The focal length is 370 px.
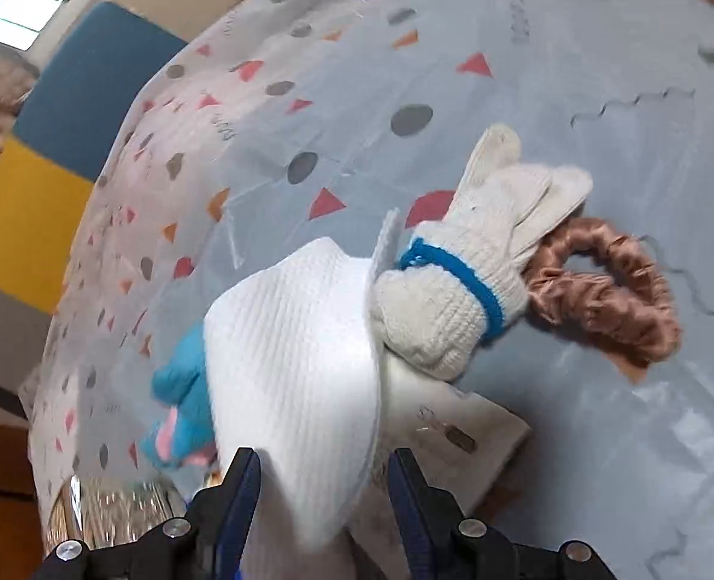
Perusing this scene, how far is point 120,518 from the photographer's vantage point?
0.165m

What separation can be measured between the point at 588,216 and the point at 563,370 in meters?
0.071

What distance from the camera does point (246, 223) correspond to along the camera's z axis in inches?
11.11

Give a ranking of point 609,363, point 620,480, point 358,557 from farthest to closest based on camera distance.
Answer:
point 358,557
point 609,363
point 620,480

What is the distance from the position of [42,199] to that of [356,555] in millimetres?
946

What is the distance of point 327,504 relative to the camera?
0.110 m

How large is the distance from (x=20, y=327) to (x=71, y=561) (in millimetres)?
1093

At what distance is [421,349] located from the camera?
12.1cm

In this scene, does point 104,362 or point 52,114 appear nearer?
point 104,362

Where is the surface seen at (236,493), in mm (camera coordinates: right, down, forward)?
(-31, 53, 82)

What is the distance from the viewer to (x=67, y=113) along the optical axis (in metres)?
0.568

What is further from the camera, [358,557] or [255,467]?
[358,557]

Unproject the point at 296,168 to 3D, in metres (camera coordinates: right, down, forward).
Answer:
(-0.046, -0.097, 0.279)

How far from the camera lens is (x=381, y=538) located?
13.0 centimetres

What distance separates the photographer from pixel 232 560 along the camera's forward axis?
65 mm

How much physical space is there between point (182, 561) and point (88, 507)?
0.180 m

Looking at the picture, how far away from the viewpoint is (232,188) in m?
0.292

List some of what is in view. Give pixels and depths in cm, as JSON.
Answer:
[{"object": "white glove", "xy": [458, 275], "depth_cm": 12.1}, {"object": "brown scrunchie", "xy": [609, 287], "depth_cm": 10.6}, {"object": "white waffle cloth", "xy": [296, 347], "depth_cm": 13.8}]
